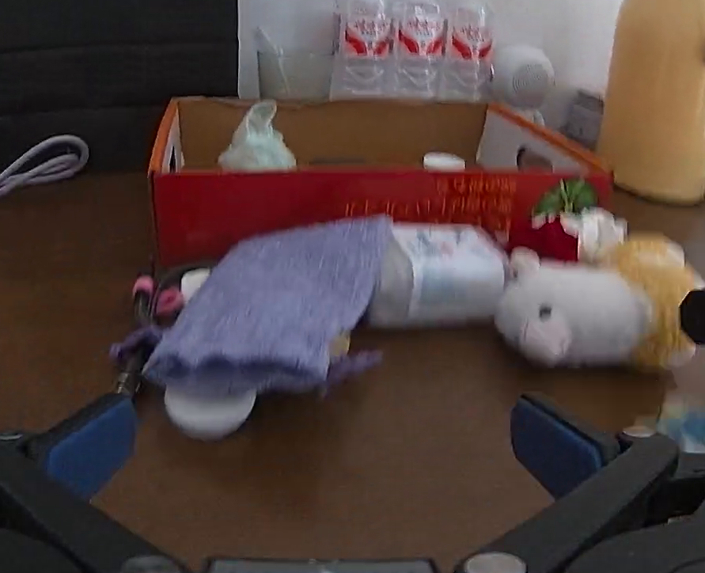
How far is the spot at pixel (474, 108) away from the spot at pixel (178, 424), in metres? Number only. 0.469
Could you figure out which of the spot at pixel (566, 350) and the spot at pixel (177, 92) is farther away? spot at pixel (177, 92)
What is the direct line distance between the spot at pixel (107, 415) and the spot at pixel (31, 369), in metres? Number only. 0.192
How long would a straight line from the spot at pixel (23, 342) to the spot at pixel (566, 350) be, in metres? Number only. 0.293
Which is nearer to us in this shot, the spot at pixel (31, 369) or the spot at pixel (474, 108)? spot at pixel (31, 369)
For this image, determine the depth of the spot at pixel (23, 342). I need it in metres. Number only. 0.293
